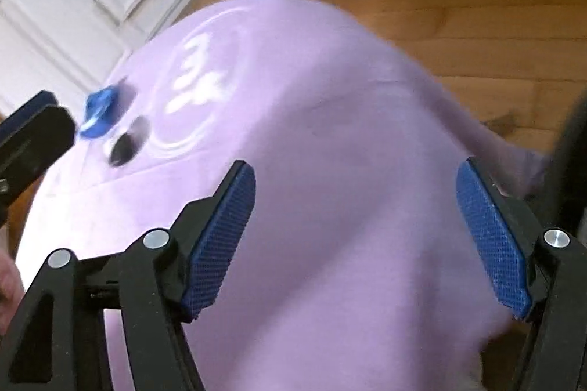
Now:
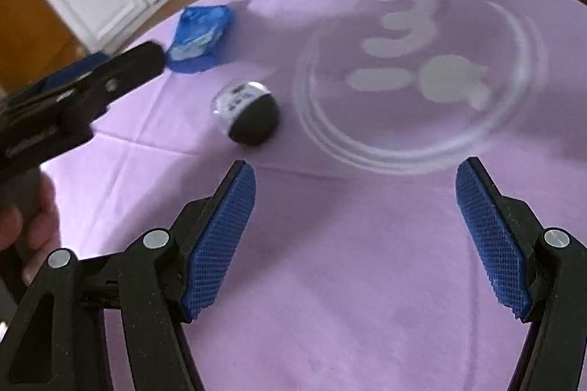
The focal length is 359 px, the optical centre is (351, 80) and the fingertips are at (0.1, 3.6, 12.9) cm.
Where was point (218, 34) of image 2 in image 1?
[106, 106]
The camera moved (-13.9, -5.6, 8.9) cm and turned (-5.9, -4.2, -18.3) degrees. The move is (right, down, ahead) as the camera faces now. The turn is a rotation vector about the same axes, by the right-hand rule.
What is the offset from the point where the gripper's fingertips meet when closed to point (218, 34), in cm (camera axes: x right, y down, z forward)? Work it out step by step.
Match in image 1: (106, 106)
Lens distortion: too large to triangulate
Depth ≈ 27.0 cm
Right of the camera ≈ -10.5 cm
Down from the camera ≈ -3.6 cm
Offset = (right, down, depth) - fingertips = (-10.5, -3.6, 27.0) - (0.1, 3.6, 12.9) = (-10.6, -7.2, 14.1) cm
If I closed now, would that point be between the fingertips? no
